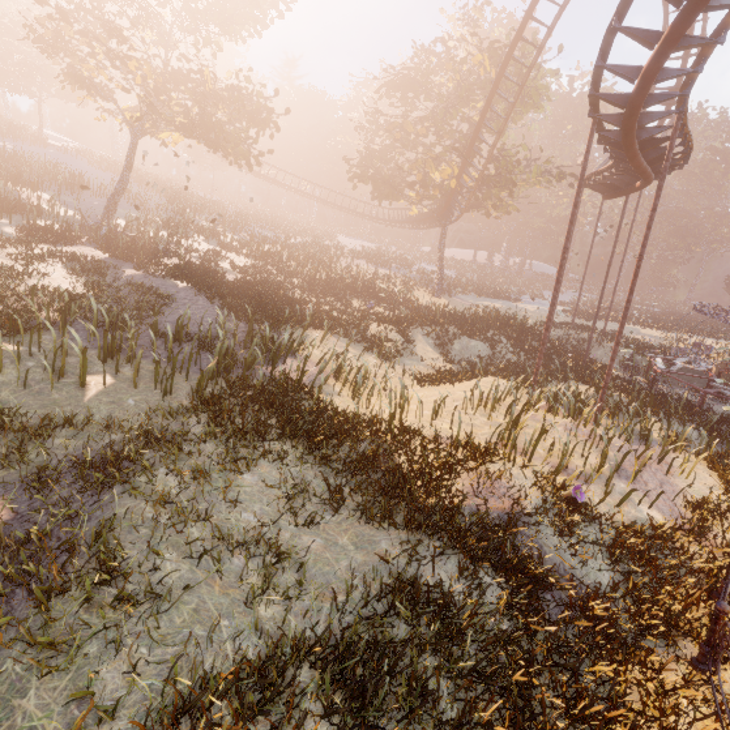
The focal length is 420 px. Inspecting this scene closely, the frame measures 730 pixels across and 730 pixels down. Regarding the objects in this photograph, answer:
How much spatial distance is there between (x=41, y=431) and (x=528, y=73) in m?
26.6

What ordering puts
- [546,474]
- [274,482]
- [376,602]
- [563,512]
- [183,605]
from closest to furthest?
1. [183,605]
2. [376,602]
3. [274,482]
4. [563,512]
5. [546,474]

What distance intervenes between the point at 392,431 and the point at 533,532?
3772mm

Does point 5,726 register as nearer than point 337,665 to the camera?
Yes

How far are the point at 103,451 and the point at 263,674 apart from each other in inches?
171

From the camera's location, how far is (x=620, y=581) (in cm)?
751

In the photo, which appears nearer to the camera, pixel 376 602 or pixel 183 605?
pixel 183 605

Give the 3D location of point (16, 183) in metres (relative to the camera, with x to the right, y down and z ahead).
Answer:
(-19.87, -10.37, 23.19)

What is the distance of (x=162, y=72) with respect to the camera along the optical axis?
1778cm

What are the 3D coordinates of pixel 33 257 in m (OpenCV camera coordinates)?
(-12.58, -4.08, 15.55)

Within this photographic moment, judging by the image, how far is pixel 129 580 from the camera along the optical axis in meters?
4.78

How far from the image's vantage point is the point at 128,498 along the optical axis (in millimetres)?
5954

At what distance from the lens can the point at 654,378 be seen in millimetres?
21003

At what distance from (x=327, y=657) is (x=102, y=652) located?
7.29ft

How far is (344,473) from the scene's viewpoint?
353 inches

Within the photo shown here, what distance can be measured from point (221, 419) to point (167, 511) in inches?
101

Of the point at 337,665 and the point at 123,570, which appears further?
the point at 123,570

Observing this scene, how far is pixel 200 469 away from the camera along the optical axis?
6731 millimetres

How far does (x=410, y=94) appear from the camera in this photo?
58422 mm

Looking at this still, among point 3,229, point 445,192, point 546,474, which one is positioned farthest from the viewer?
point 445,192

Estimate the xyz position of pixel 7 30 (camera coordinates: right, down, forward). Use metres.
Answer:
(-33.18, -31.03, 37.15)

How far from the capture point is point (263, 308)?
17402 millimetres

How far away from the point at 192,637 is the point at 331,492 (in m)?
3.73
